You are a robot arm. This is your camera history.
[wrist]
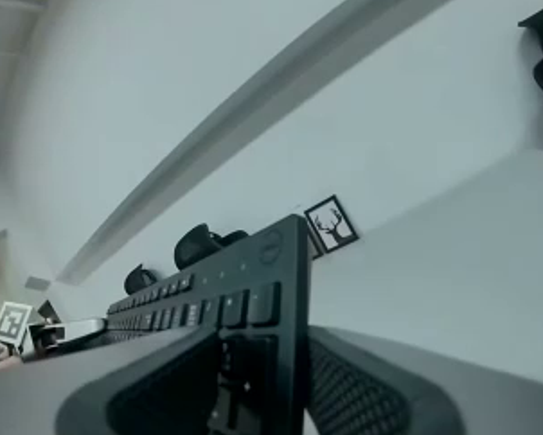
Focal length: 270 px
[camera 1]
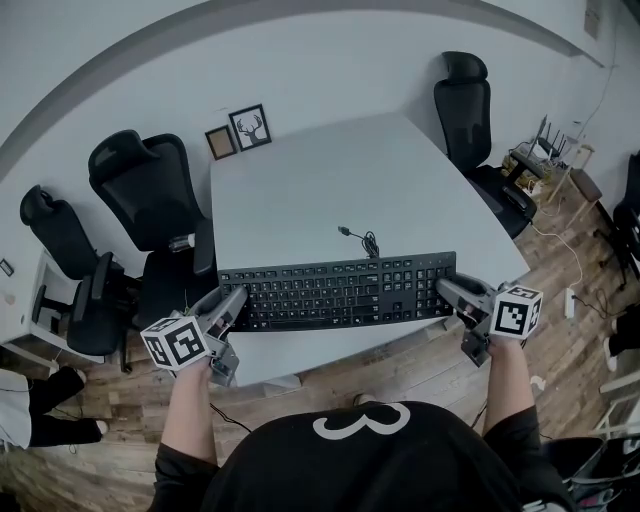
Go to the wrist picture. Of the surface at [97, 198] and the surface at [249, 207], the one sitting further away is the surface at [97, 198].
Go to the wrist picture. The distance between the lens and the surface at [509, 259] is 14 in.
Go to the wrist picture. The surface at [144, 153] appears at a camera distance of 43 in.
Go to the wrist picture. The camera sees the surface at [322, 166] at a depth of 38 in.
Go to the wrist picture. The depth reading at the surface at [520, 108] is 25 in.
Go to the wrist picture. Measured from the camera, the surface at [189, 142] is 42 in away.
